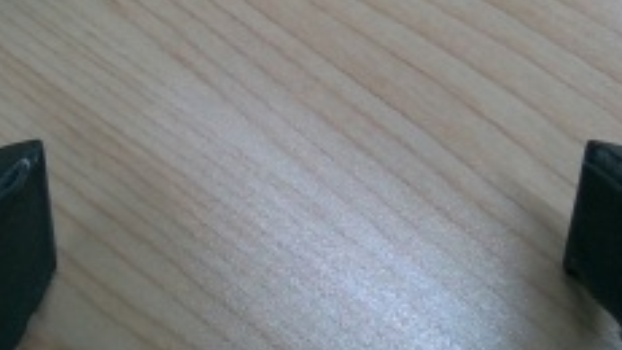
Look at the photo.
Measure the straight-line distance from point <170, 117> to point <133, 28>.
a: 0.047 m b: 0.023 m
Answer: b
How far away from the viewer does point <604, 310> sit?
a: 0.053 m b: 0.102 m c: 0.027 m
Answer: b
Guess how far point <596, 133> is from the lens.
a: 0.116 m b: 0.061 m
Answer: a
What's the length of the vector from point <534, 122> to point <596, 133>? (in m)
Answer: 0.012 m.
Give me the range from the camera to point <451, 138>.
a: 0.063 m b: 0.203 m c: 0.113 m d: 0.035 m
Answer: c
